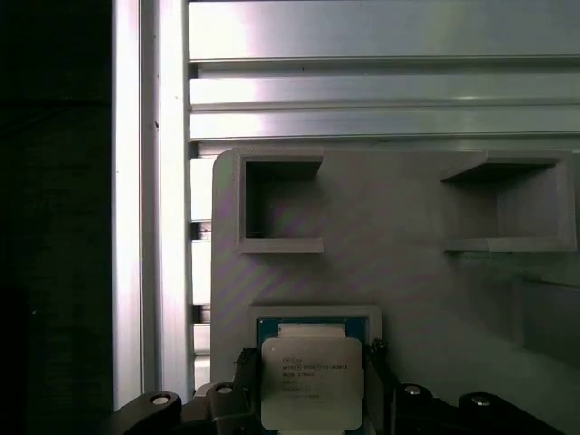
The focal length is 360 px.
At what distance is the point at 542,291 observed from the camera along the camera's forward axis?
0.152m

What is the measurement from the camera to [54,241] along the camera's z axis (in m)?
1.001

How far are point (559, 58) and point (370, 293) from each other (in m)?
0.155

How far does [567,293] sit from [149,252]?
0.593 ft

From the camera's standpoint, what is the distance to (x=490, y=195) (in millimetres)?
170

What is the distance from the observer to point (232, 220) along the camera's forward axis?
169 millimetres

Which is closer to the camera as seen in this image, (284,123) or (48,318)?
(284,123)

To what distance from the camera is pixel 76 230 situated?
3.291ft

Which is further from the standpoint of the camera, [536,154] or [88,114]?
[88,114]

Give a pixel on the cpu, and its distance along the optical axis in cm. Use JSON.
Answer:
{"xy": [313, 385], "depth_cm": 14.7}

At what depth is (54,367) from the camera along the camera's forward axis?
0.977m

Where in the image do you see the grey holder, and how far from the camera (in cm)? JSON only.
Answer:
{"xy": [408, 255], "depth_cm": 16.9}

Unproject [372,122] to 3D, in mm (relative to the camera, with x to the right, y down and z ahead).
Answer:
(42, -50, 179)

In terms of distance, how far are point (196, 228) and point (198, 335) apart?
0.051 metres

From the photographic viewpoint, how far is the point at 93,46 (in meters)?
1.017

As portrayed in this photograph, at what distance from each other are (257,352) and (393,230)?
0.270 feet

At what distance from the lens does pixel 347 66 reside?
181mm

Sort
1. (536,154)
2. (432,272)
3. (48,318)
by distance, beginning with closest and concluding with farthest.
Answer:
1. (536,154)
2. (432,272)
3. (48,318)

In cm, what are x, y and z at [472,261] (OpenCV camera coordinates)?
(8.7, 1.8, 16.9)
